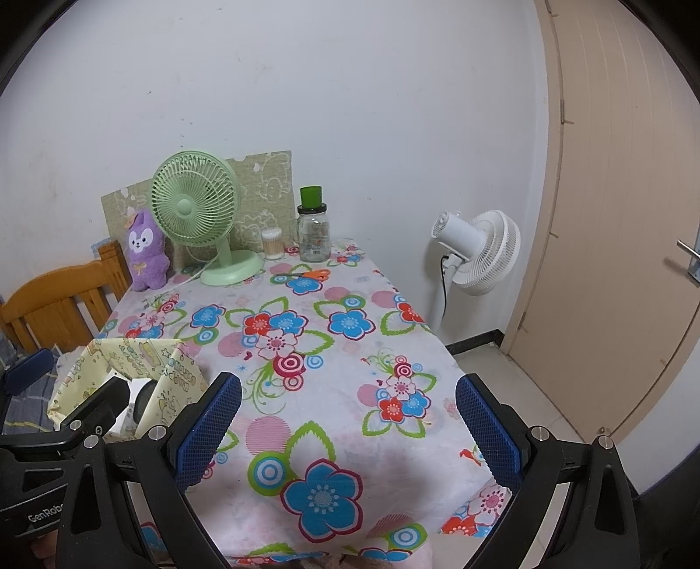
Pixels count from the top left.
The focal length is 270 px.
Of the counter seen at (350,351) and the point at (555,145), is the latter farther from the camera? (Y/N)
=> Y
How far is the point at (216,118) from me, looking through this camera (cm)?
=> 52.7 cm
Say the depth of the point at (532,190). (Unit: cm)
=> 90.8 cm
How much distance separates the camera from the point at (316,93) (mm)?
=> 566 mm
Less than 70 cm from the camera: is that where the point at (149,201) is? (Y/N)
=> Y
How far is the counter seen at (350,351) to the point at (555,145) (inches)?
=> 46.1 in
